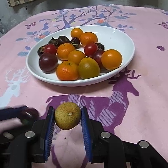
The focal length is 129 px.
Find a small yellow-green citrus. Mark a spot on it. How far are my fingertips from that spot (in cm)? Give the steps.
Where the fingertips would meet: pixel (69, 113), depth ≈ 12.9 cm
Small yellow-green citrus: pixel (67, 116), depth ≈ 10.9 cm
Forward = object depth - fingertip depth = 10.9 - 12.9 = -2.0 cm
Right of the fingertips ≈ -0.1 cm
Down from the fingertips ≈ -0.4 cm
Total distance = √(forward² + right² + down²) = √((-2.0)² + (-0.1)² + (-0.4)²) = 2.0 cm
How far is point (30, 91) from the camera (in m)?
0.26
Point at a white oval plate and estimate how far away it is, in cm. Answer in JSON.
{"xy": [126, 40], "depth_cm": 28.0}
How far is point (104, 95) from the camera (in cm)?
21.2
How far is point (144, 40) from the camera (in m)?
0.31
